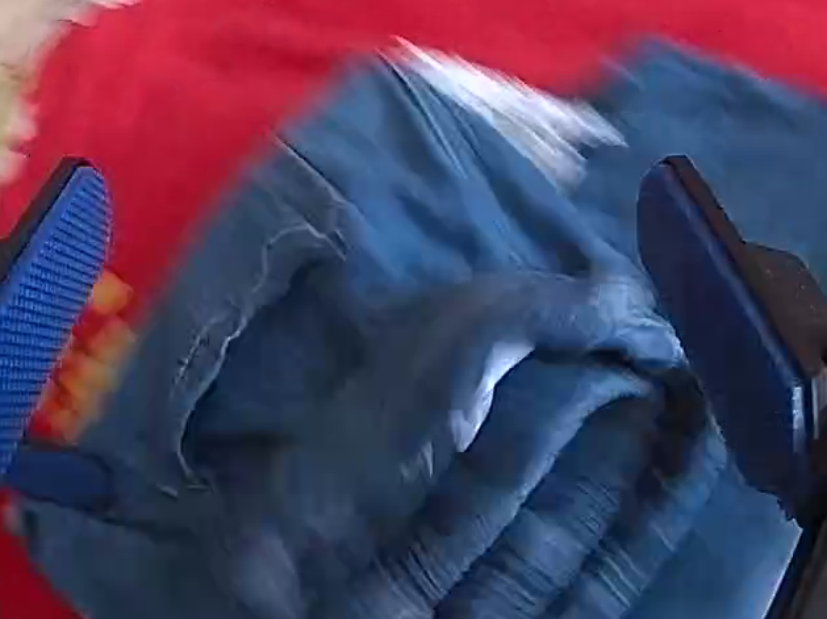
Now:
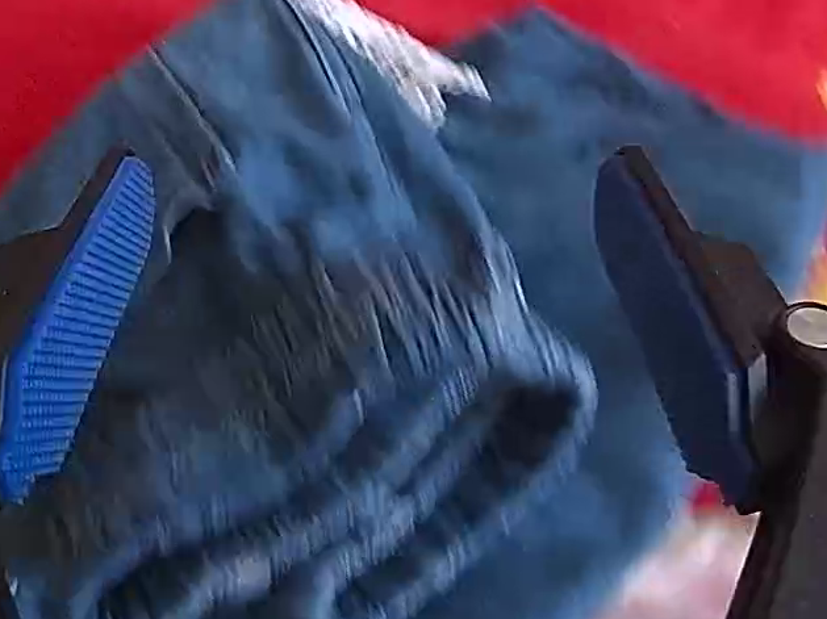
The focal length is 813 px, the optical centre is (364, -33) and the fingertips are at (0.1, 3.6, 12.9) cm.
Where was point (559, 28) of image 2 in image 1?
[679, 56]
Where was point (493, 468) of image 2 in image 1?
[651, 485]
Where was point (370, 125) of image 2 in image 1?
[482, 173]
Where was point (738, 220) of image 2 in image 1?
out of view
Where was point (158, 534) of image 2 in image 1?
[301, 575]
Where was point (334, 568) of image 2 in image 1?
[495, 603]
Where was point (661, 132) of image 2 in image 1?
[791, 137]
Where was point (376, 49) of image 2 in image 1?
[490, 104]
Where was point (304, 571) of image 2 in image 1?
[460, 605]
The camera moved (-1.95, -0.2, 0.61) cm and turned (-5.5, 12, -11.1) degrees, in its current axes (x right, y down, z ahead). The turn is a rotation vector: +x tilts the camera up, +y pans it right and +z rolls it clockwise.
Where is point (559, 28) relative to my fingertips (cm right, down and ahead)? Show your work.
Same point in image 1: (679, 56)
Lens distortion: too large to triangulate
Estimated depth ~ 23.8 cm
Right of the camera = (x - centre x) * depth / focal length = (559 - 364) * 23.8 / 813 = 5.7 cm
Down from the camera = (y - centre y) * depth / focal length = (28 - (-33)) * 23.8 / 813 = 1.8 cm
Offset = (right, down, depth) - fingertips = (5.7, 1.8, 23.8) - (0.1, 3.6, 12.9) = (5.6, -1.8, 10.9) cm
Between the fingers? no
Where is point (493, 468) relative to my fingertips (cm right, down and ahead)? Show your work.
Same point in image 1: (651, 485)
Lens distortion: too large to triangulate
Estimated depth ~ 14.2 cm
Right of the camera ~ 2.6 cm
Down from the camera ~ 10.3 cm
Offset = (right, down, depth) - fingertips = (2.6, 10.3, 14.2) - (0.1, 3.6, 12.9) = (2.5, 6.7, 1.3) cm
Between the fingers? no
